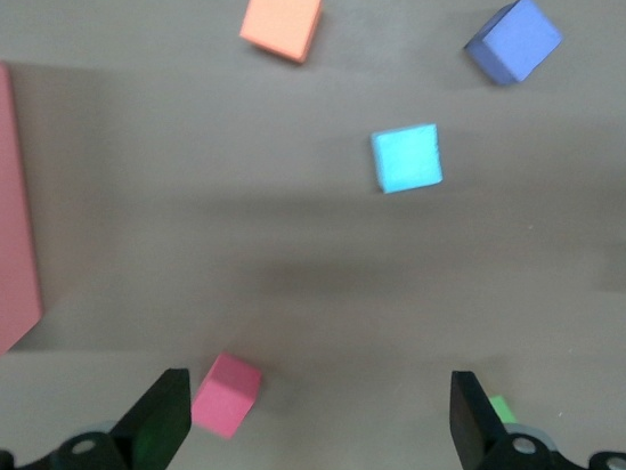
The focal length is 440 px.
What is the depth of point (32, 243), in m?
0.51
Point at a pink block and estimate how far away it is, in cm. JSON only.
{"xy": [226, 396], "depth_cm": 50.6}
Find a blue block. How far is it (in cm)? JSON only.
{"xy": [520, 37], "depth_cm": 42.9}
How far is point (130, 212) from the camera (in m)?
0.51
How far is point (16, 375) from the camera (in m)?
0.55
